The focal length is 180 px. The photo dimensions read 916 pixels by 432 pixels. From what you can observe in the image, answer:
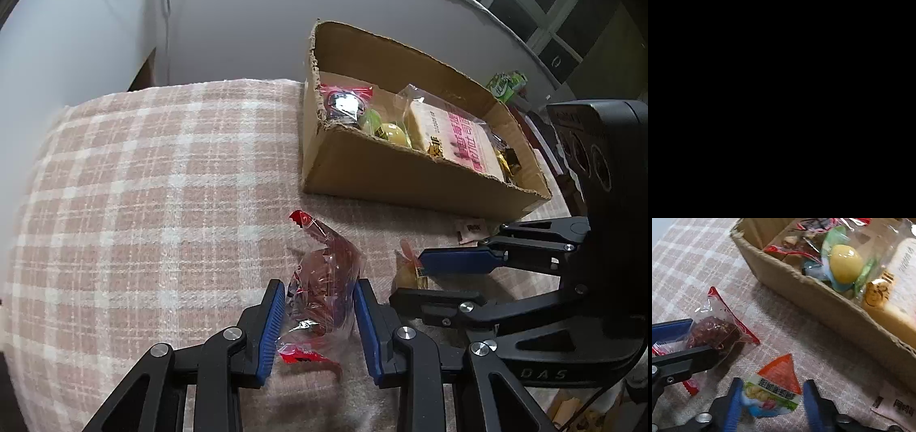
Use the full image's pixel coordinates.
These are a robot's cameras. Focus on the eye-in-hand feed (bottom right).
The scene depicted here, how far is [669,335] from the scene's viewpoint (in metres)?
0.125

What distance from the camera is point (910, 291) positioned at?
0.295 feet

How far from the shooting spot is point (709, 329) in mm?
121

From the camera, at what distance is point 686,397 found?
0.134 metres

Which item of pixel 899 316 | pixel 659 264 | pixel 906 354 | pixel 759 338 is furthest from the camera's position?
pixel 659 264

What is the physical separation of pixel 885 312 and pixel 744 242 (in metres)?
0.091

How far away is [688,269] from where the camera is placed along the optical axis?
190mm

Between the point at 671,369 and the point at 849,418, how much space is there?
0.101 m

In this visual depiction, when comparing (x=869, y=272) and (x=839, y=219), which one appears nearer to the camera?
(x=869, y=272)

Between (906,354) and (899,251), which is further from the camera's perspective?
(899,251)

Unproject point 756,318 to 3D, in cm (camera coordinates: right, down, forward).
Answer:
(-2.2, -0.5, 14.9)

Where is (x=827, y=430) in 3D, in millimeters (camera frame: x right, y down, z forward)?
(20, 46, 69)

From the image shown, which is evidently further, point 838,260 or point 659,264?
point 659,264

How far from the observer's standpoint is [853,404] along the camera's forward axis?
112mm

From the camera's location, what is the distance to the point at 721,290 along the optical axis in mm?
167

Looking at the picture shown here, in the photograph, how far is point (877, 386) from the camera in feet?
0.368

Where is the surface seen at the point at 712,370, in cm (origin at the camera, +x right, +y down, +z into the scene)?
(-5.9, 3.7, 14.0)

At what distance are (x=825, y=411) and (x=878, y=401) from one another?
5.3cm

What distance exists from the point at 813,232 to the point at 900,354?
0.332ft

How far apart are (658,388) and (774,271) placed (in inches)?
3.64

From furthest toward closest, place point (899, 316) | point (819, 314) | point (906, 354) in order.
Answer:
point (819, 314) → point (899, 316) → point (906, 354)

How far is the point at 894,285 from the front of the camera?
9.2cm

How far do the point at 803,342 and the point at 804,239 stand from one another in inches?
3.02
